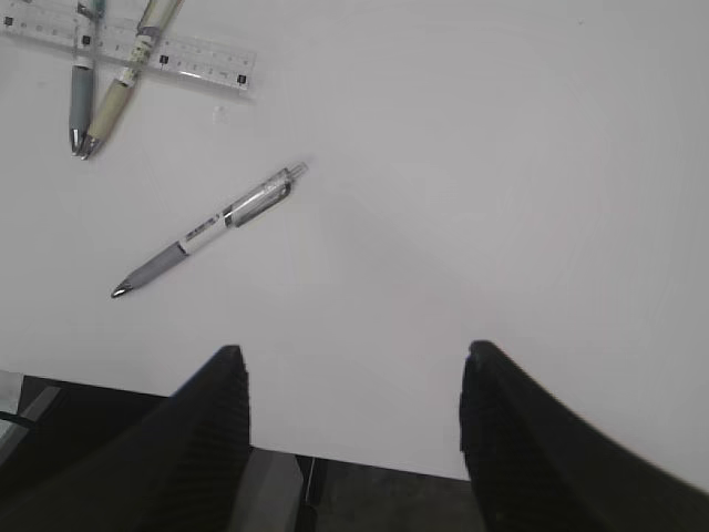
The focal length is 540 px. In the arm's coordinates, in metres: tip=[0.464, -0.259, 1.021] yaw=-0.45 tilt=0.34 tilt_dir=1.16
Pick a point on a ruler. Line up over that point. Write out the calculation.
Ruler: at (42, 22)
Going straight down, the gripper lands at: (350, 252)
Gap right in the picture ≈ -0.192 m
Gap up in the picture ≈ 0.146 m
Picture right, in the arm's axes = (cos(yaw), sin(yaw)) = (cos(-0.45), sin(-0.45)) = (0.900, -0.435)
Picture up, in the arm's axes = (-sin(yaw), cos(yaw)) = (0.435, 0.900)
Move = gap right * picture right + gap up * picture up = -0.192 * (0.900, -0.435) + 0.146 * (0.435, 0.900) = (-0.109, 0.215) m
Goal = tip + move = (0.464, -0.259) + (-0.109, 0.215) = (0.355, -0.044) m
Distance to move = sqrt((-0.109)^2 + 0.215^2) = 0.241 m
Lined up to begin with (within 0.02 m)? 0.241 >= 0.02, so no
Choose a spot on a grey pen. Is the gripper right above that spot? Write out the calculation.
Grey pen: at (274, 191)
Going straight down, the gripper lands at: (350, 252)
Gap right in the picture ≈ -0.048 m
Gap up in the picture ≈ 0.040 m
Picture right, in the arm's axes = (cos(yaw), sin(yaw)) = (cos(-0.45), sin(-0.45)) = (0.900, -0.435)
Picture up, in the arm's axes = (-sin(yaw), cos(yaw)) = (0.435, 0.900)
Move = gap right * picture right + gap up * picture up = -0.048 * (0.900, -0.435) + 0.040 * (0.435, 0.900) = (-0.026, 0.057) m
Goal = tip + move = (0.464, -0.259) + (-0.026, 0.057) = (0.438, -0.202) m
Distance to move = sqrt((-0.026)^2 + 0.057^2) = 0.063 m
Lined up (within 0.02 m)? 0.063 >= 0.02, so no
